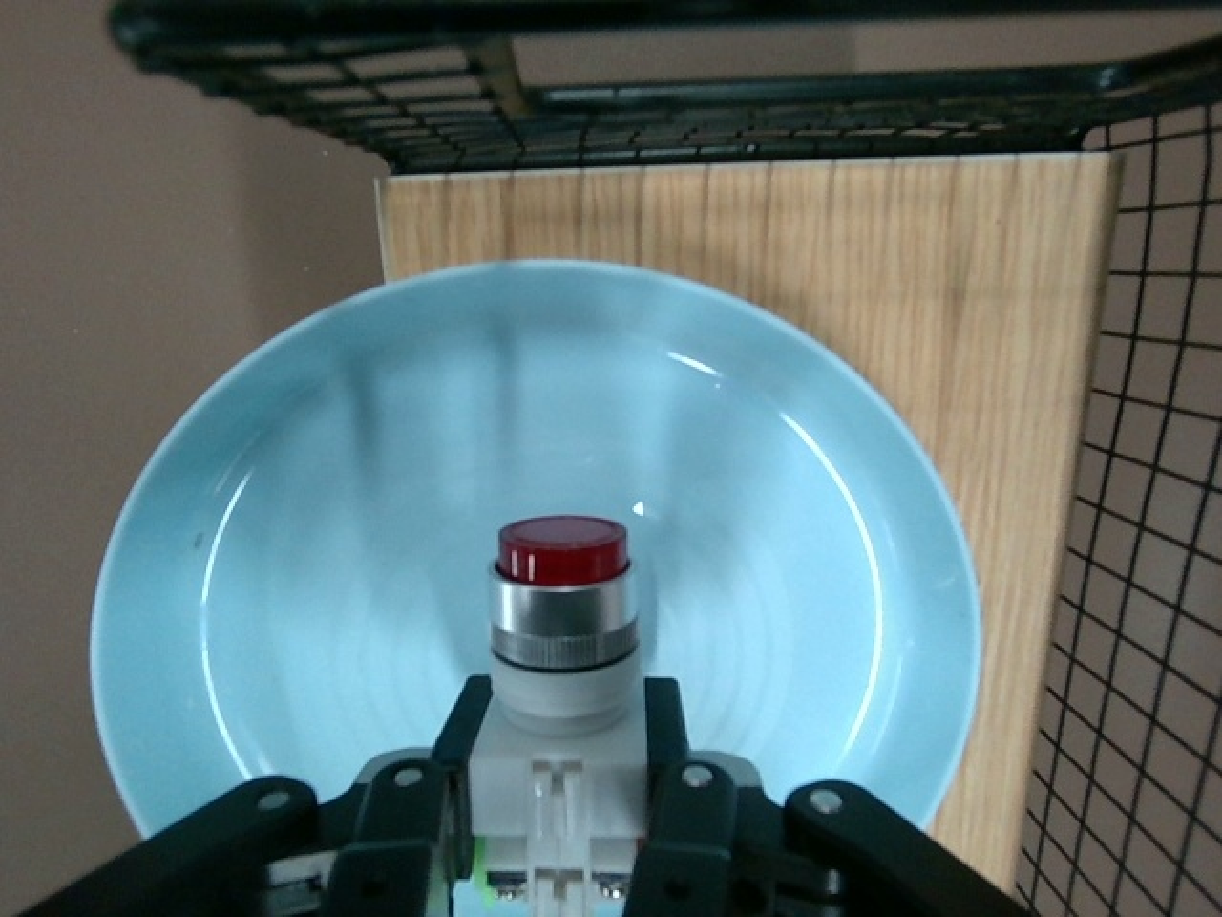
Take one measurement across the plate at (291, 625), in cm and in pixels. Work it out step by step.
Physical span ~ 16.7 cm
Edges: (110, 550), (963, 539)
Span in the image = sqrt((963 - 110)**2 + (550 - 539)**2) = 853 px
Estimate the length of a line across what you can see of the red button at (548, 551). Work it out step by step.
Physical span ~ 2.3 cm
Edges: (499, 551), (625, 551)
Span in the image = 625 - 499 = 126 px
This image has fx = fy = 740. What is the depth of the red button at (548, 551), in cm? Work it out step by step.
Distance = focal length * physical span / span in the image = 740 * 2.3 / 126 = 13.5 cm
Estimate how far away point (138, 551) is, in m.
0.141
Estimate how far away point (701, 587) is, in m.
0.174
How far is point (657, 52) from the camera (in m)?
0.281
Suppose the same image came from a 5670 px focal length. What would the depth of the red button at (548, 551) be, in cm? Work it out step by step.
Distance = focal length * physical span / span in the image = 5670 * 2.3 / 126 = 103.5 cm
